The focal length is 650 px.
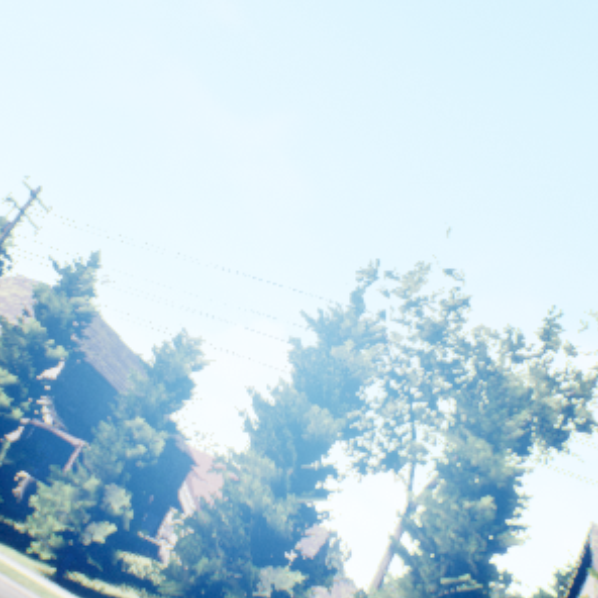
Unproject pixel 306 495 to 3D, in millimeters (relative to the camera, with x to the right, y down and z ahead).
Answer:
(135, 5927, 19786)

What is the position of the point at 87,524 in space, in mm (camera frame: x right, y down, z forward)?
(-6973, 7330, 20989)

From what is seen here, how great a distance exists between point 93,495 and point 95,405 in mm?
16458

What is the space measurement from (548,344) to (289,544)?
2156 cm

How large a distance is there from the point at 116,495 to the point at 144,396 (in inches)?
135

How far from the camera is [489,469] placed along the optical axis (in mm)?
19181

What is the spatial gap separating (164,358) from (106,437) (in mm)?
3272

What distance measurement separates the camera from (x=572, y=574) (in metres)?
33.5

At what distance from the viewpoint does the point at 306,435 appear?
2014cm

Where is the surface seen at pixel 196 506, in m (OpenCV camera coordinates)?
(-9.01, 17.77, 55.88)

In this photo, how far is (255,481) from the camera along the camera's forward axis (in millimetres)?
18319

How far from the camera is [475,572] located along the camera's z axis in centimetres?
1783

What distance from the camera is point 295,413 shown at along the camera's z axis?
20.2 metres

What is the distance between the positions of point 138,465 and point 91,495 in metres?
2.18

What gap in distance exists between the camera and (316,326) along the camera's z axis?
23136 millimetres

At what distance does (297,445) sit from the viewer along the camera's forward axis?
20673mm

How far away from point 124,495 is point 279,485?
489 cm

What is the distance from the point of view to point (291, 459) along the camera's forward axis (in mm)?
19919
